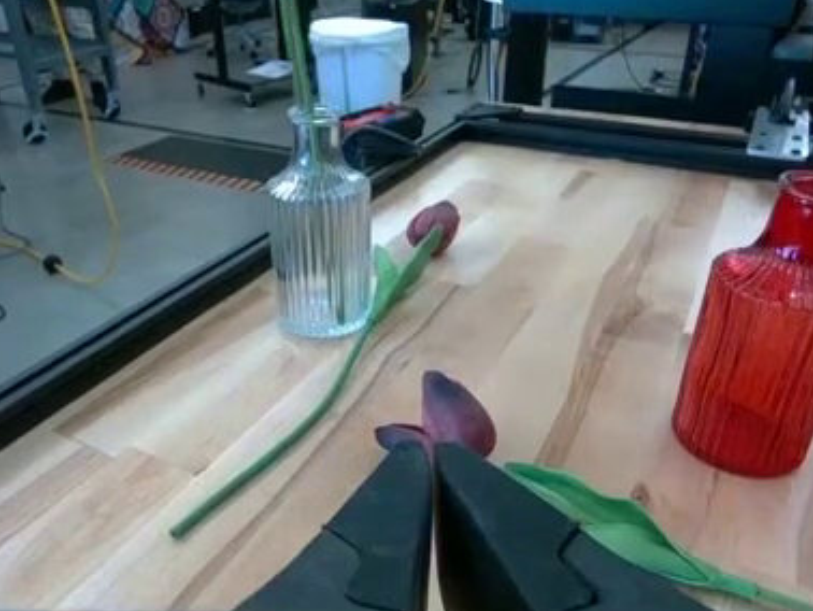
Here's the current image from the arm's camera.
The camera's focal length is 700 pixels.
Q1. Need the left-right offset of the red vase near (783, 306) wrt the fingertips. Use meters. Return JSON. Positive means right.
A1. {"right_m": 0.155}

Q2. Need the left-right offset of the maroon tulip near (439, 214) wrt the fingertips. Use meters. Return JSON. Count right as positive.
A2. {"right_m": 0.041}

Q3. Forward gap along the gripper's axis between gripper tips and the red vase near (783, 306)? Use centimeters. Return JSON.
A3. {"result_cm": 16.8}

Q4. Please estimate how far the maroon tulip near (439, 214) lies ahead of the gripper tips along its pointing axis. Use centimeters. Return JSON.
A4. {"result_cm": 41.1}

